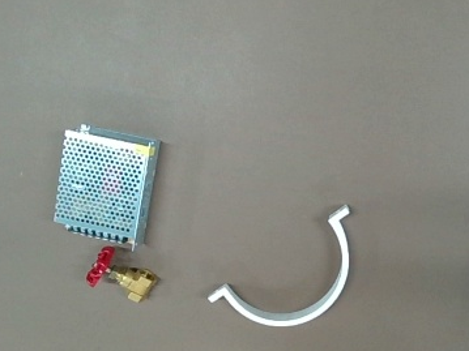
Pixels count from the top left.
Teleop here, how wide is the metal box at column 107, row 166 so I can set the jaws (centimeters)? ~10.5 cm
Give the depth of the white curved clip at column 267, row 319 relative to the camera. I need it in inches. ~24.0 in
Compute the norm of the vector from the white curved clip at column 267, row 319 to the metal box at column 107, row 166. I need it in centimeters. ~25.8 cm
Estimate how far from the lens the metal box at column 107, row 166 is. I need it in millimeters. ~575 mm
